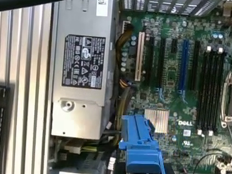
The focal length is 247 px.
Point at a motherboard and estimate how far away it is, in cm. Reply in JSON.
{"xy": [217, 84], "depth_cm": 45.3}
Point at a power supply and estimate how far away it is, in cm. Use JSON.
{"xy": [84, 69], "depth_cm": 31.0}
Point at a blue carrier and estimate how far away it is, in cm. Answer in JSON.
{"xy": [145, 171], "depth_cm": 12.0}
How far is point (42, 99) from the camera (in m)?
0.488
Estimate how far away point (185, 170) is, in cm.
46.5
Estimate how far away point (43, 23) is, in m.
0.477
